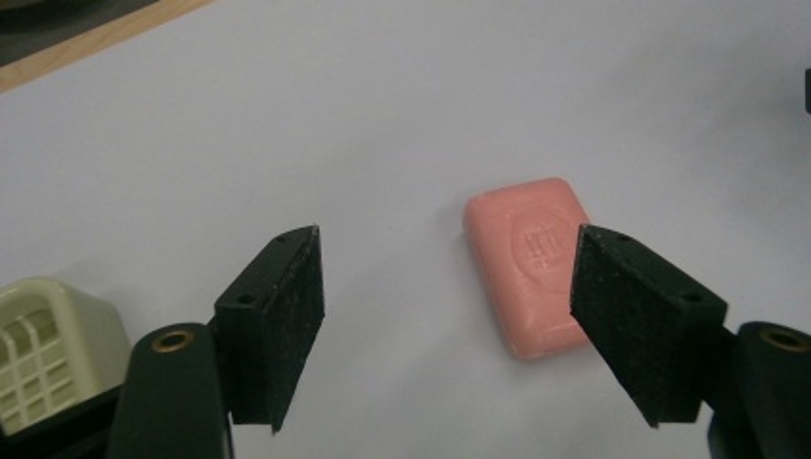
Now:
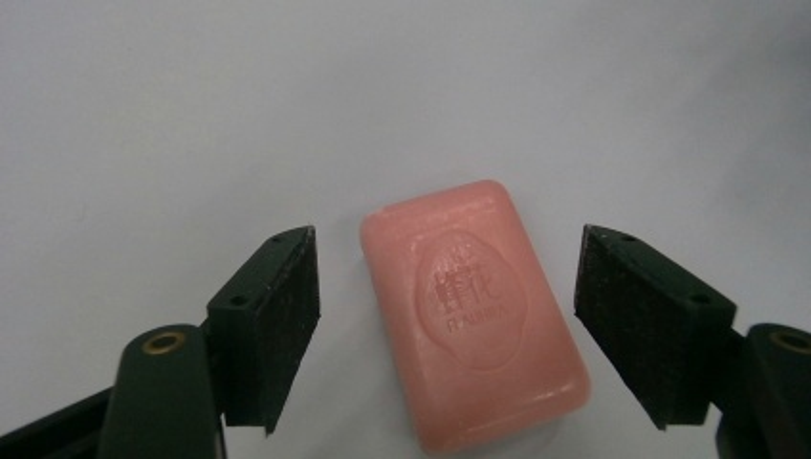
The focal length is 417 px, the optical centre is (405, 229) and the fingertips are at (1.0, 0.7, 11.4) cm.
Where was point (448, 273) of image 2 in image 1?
[533, 233]
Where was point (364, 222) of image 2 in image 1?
[469, 201]
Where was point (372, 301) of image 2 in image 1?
[468, 260]
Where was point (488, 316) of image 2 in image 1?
[562, 260]
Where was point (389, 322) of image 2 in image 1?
[491, 265]
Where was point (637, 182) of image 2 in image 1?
[660, 190]
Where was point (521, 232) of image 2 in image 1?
[581, 211]
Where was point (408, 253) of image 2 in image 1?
[504, 220]
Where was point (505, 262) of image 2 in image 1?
[572, 229]
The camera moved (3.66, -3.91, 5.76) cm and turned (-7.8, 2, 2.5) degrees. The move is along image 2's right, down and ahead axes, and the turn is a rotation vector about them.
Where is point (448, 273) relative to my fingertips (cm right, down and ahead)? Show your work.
Same point in image 1: (533, 233)
Lens distortion: small
Corrected for the turn = (533, 233) rotated by (7.8, -2, -2.5) degrees = (517, 171)
Parallax in y = 171 - 273 = -102 px
Pixels from centre = 171 - 229 = -58 px
Depth = (focal length * move down - pixels from centre * move ahead) / parallax = (417 * (-3.91) - (-58) * 5.76) / (-102) = (-1630.47 - (-334.08)) / (-102) = -1296.39 / (-102) = 12.7 cm
Right of the camera = (x - centre x) * depth / focal length = (448 - 405) * 12.7 / 417 = 1.3 cm
Down from the camera = (y - centre y) * depth / focal length = (273 - 229) * 12.7 / 417 = 1.3 cm
From the fingertips = (right, down, depth) - fingertips = (1.3, 1.3, 12.7) - (1.0, 0.7, 11.4) = (0.3, 0.6, 1.3) cm
Between the fingers? maybe
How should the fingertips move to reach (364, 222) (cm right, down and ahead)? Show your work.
Same point in image 1: (469, 201)
Lens distortion: small
Corrected for the turn = (469, 201) rotated by (7.8, -2, -2.5) degrees = (453, 141)
Parallax in x = 453 - 364 = 89 px
Pixels from centre = 453 - 405 = 48 px
Depth = (focal length * move right - pixels from centre * move ahead) / parallax = (417 * 3.66 - 48 * 5.76) / 89 = (1526.22 - 276.48) / 89 = 1249.74 / 89 = 14.0 cm
Right of the camera = (x - centre x) * depth / focal length = (364 - 405) * 14.0 / 417 = -1.4 cm
Down from the camera = (y - centre y) * depth / focal length = (222 - 229) * 14.0 / 417 = -0.2 cm
From the fingertips = (right, down, depth) - fingertips = (-1.4, -0.2, 14.0) - (1.0, 0.7, 11.4) = (-2.4, -0.9, 2.6) cm
Between the fingers? no
